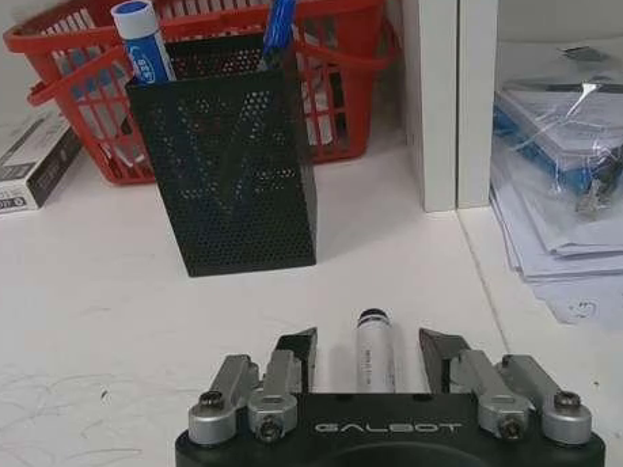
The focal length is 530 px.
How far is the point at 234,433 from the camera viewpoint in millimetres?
122

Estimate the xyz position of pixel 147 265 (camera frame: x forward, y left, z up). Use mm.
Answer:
(314, 95, -18)

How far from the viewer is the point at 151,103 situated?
0.240 meters

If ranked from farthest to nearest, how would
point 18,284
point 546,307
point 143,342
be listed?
point 18,284
point 143,342
point 546,307

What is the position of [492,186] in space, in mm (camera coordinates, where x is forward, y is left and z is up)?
(314, -109, 28)

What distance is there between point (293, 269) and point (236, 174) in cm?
6.3

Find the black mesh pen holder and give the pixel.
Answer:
[223,154]

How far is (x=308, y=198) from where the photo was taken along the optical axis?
289mm

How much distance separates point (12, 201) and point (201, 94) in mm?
225

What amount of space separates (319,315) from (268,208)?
0.196 feet

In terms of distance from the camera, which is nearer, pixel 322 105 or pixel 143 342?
pixel 143 342

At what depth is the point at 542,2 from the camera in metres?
0.468

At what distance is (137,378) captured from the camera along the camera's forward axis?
0.245 m

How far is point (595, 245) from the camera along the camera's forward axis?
251 millimetres

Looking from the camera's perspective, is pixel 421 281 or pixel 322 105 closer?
pixel 421 281

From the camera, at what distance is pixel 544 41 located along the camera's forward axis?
487 mm

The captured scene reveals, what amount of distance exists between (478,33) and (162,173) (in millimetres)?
169

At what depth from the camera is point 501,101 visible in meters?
0.329
